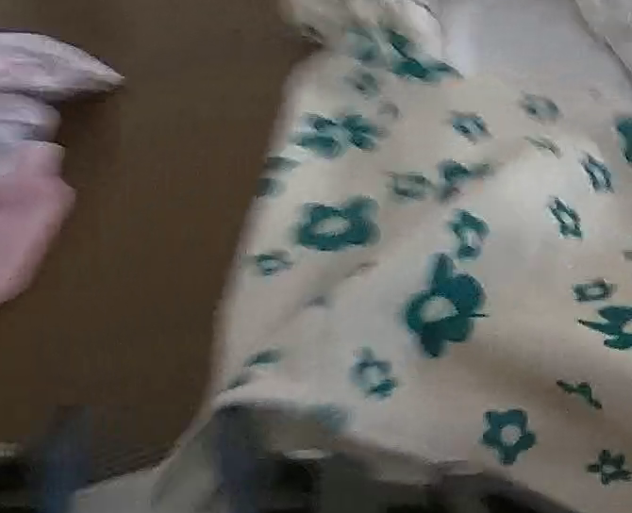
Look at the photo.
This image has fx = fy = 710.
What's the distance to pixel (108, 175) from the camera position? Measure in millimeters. 302 mm
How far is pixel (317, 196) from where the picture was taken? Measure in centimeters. 25.6 cm
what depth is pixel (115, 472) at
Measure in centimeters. 20.2 cm
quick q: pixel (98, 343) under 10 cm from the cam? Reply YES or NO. NO
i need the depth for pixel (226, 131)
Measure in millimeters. 313 mm
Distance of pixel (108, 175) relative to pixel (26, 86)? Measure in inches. 2.5 in
